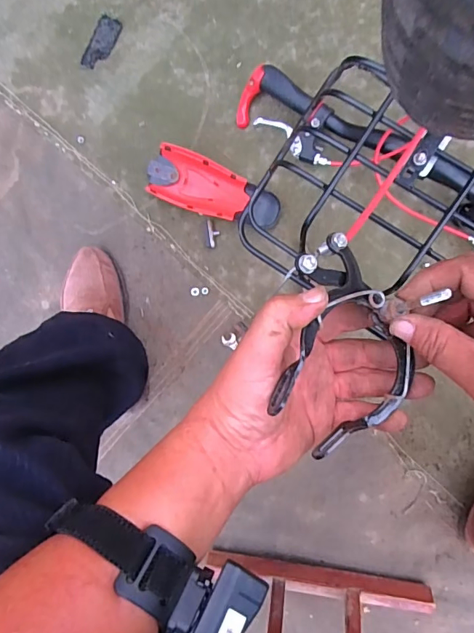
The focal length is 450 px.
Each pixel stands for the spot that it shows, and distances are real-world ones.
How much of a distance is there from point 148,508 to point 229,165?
0.55 meters

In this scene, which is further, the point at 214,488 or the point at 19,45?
the point at 19,45

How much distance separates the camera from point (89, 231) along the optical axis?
0.72m

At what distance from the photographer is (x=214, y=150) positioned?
0.69 metres

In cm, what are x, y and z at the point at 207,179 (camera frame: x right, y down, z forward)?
(-4.4, -20.6, 68.3)

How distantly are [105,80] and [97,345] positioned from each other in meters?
0.45

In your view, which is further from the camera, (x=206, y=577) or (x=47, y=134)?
(x=47, y=134)

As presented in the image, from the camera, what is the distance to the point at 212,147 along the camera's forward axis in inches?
27.11

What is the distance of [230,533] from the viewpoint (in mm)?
668

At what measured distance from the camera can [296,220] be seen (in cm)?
67.1

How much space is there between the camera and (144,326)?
0.71 meters

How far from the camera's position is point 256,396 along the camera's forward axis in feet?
0.87

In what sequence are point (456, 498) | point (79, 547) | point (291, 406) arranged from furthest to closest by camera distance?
point (456, 498) → point (291, 406) → point (79, 547)

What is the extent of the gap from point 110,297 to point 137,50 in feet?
1.26

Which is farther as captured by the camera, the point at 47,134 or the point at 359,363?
the point at 47,134

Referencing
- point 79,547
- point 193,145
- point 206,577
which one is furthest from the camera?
point 193,145

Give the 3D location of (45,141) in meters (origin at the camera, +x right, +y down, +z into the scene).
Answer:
(-0.304, -0.278, 0.722)

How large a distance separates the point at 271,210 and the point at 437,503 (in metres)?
0.48

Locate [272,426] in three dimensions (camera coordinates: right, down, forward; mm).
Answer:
(22, 67, 277)

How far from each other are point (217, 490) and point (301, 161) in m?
0.50

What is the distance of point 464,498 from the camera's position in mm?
624

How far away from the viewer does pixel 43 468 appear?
11.67 inches

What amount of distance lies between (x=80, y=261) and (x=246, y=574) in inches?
21.01
